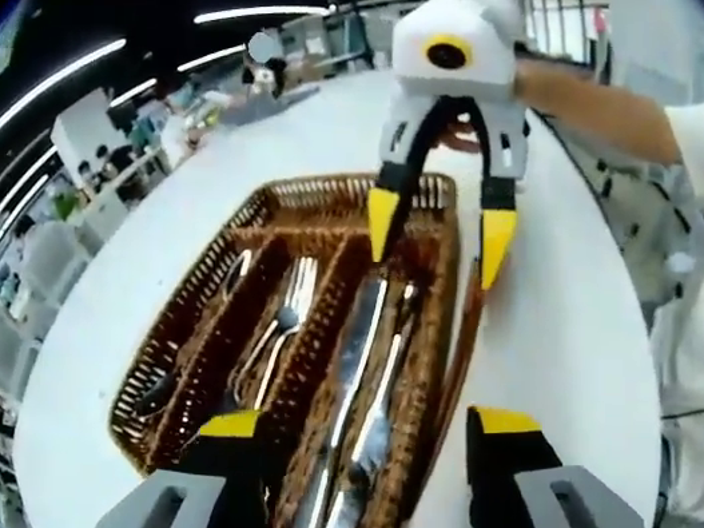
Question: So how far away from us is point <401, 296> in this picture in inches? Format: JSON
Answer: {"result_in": 9.2}

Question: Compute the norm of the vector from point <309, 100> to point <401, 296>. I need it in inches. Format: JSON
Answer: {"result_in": 42.2}

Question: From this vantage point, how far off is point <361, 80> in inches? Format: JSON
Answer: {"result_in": 45.3}

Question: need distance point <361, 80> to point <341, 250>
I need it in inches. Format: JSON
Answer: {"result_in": 49.8}

